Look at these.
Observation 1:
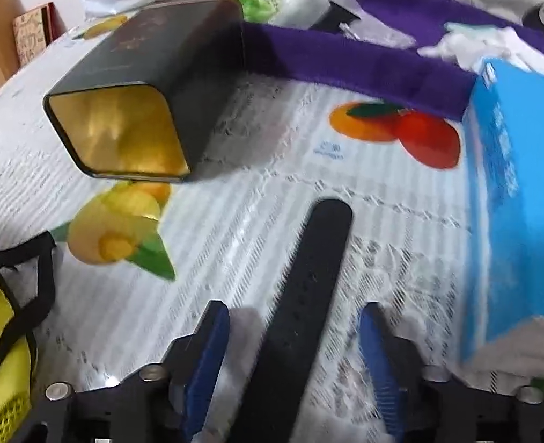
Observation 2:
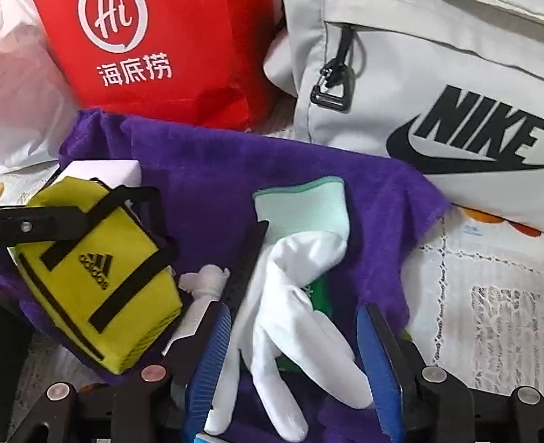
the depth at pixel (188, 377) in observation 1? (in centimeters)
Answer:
roughly 7.6 cm
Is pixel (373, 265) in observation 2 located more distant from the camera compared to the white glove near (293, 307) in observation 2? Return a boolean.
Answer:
true
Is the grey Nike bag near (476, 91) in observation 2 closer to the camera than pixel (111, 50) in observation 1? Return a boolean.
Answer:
false
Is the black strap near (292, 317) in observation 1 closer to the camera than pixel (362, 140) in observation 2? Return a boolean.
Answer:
true
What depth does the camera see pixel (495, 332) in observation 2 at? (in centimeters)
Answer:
roughly 17.4 cm
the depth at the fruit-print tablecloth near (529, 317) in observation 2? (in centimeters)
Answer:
roughly 17.3 cm
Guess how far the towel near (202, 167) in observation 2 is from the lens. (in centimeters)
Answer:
roughly 29.7 cm
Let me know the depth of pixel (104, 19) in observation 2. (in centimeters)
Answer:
roughly 23.9 cm
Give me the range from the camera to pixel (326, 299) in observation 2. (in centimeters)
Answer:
roughly 20.3 cm
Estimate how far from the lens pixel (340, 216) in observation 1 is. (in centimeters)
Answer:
roughly 15.2 cm
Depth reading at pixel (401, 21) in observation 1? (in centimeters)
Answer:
roughly 28.5 cm
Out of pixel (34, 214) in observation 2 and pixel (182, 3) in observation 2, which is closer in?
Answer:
pixel (34, 214) in observation 2
